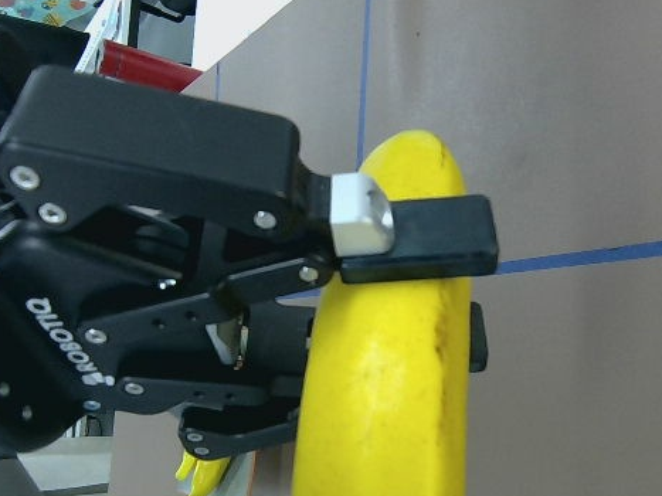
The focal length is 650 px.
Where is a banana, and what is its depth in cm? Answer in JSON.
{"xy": [379, 476], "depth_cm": 14.3}
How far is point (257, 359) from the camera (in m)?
0.219
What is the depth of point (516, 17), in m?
0.549
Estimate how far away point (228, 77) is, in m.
1.025
